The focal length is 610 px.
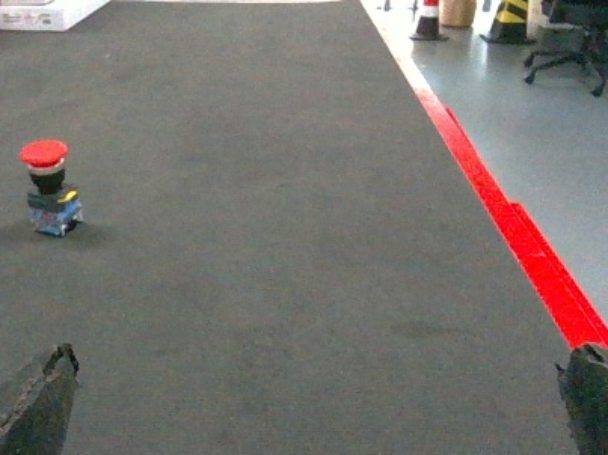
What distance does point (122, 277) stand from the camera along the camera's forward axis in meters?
0.478

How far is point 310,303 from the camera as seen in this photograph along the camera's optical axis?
18.23 inches

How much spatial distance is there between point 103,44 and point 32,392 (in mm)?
1103

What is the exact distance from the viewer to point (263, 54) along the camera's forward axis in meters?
1.045

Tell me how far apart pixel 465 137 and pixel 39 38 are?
0.802 meters

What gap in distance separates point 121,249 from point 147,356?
0.453 ft

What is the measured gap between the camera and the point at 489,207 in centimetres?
61.9

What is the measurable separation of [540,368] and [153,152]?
0.469 meters

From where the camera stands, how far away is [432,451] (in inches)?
13.93

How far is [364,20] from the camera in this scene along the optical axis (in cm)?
127.7

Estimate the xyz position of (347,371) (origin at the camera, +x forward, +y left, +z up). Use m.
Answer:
(0.403, -0.028, -0.095)

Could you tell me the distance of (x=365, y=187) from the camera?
64.4cm

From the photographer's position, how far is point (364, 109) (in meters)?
0.849

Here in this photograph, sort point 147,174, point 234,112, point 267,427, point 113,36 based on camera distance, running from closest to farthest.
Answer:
point 267,427
point 147,174
point 234,112
point 113,36

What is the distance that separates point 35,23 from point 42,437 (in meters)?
1.233

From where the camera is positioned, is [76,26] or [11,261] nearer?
[11,261]

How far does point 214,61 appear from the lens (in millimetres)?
1013

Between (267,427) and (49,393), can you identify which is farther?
(267,427)

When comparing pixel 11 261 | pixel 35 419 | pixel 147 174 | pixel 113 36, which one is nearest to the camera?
pixel 35 419

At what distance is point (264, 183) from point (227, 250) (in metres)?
0.139

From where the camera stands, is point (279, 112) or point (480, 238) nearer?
point (480, 238)

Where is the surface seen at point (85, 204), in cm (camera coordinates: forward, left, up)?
(57.6, 21.3, 2.3)

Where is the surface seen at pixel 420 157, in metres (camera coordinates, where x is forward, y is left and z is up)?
(0.718, -0.134, 0.082)
